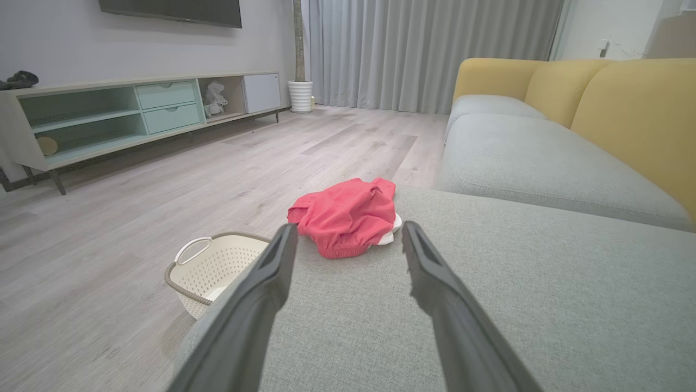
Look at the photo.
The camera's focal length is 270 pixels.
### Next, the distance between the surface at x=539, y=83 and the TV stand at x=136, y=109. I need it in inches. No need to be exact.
113 in

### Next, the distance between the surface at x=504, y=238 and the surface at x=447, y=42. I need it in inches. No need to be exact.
146 in

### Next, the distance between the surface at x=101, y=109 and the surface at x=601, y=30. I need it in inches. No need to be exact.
135 in

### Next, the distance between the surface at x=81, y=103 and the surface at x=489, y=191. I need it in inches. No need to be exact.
85 in

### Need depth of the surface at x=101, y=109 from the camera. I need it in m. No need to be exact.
1.56 m

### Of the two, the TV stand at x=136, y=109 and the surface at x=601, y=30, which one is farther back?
The surface at x=601, y=30

